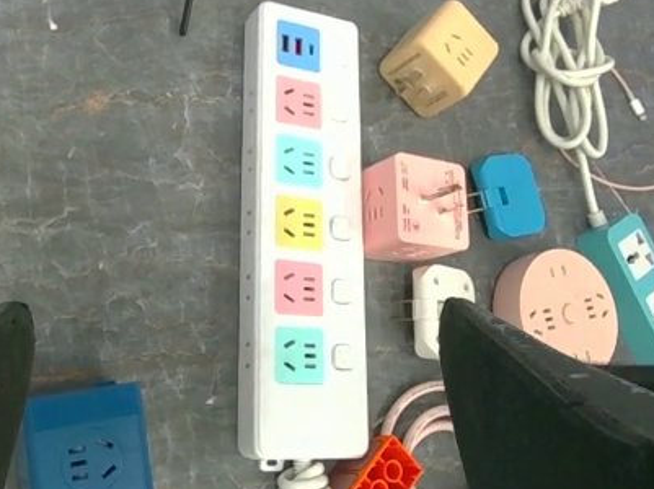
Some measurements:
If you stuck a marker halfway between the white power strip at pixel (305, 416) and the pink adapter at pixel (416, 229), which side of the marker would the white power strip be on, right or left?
Left.

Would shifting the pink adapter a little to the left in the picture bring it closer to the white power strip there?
Yes.

